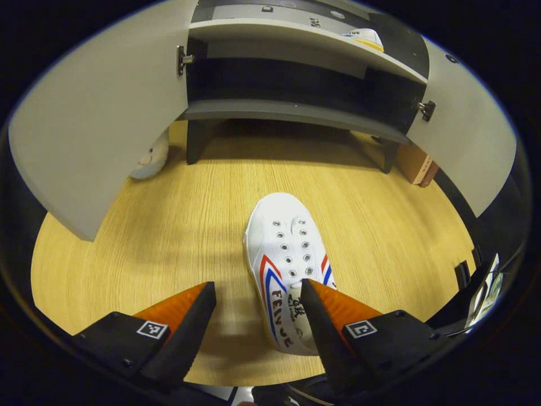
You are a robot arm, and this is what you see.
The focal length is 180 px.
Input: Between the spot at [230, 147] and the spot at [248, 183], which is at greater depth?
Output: spot at [230, 147]
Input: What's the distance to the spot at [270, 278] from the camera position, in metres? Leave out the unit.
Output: 0.149
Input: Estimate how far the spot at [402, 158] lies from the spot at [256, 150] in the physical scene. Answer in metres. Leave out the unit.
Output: 0.420
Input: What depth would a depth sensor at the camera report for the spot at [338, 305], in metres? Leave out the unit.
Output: 0.095
